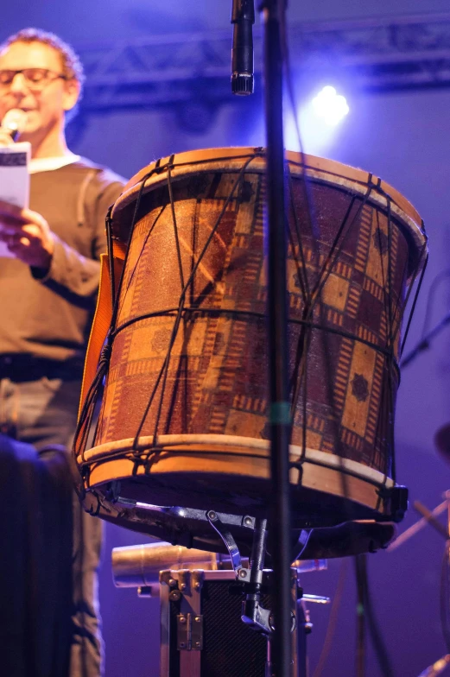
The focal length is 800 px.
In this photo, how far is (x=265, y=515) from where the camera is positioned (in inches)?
73.1

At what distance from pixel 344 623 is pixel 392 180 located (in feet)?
8.02

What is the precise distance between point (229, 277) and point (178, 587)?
1153 mm

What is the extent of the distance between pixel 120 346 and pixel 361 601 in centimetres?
73

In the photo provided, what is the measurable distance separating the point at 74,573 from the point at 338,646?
2.09 meters

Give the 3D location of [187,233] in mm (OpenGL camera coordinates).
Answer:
(-79, 224, -1698)

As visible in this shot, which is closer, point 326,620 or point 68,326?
point 68,326

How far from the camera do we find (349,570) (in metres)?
4.05

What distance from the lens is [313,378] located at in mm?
1574

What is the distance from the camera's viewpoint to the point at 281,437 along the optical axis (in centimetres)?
113

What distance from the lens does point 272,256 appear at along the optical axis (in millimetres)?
1179

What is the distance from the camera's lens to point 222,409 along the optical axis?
1515 millimetres

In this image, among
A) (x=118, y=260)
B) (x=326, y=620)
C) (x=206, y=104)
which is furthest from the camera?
(x=206, y=104)

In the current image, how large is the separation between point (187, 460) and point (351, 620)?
9.49ft

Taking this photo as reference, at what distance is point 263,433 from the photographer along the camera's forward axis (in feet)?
4.90

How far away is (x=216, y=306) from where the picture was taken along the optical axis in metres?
1.60

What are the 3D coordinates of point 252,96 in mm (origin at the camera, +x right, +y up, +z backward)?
(167, 1462, -4809)

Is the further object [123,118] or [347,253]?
[123,118]

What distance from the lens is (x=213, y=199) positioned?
1701mm

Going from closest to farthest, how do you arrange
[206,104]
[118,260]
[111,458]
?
[111,458] → [118,260] → [206,104]

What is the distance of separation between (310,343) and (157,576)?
1.30m

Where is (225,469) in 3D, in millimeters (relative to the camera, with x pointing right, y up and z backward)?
(0, -239, -1453)

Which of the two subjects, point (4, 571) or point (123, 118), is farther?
point (123, 118)
